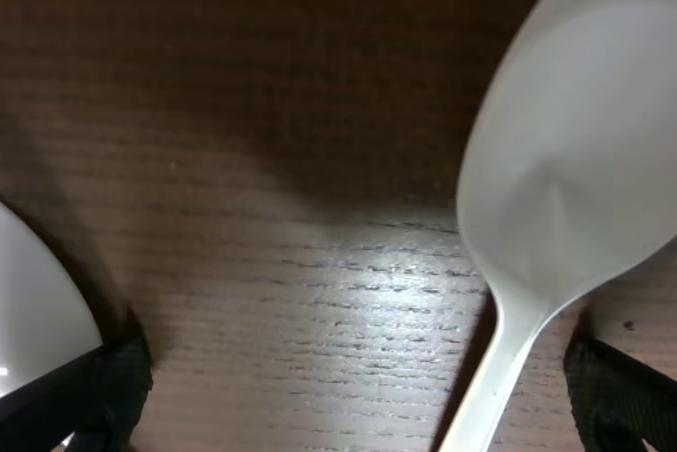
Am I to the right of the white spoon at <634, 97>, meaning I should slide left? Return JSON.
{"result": false}
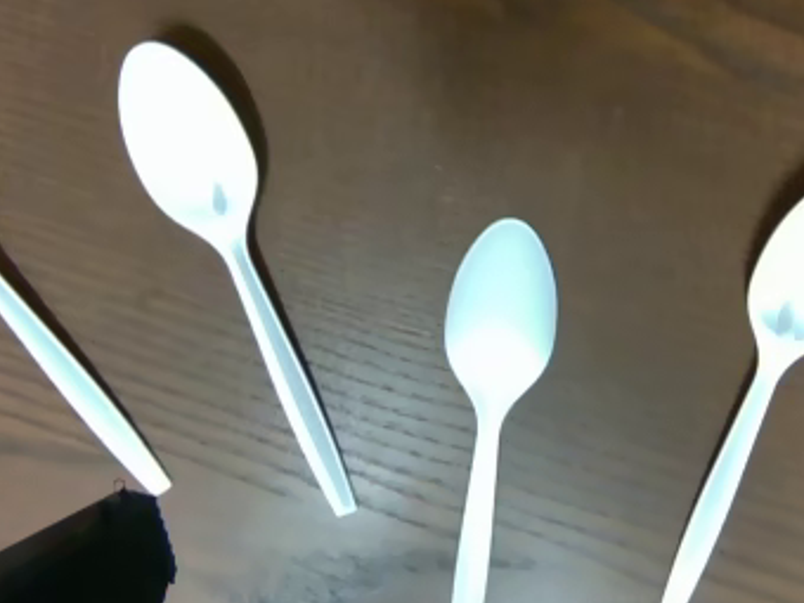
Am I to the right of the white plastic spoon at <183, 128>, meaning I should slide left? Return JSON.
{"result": true}
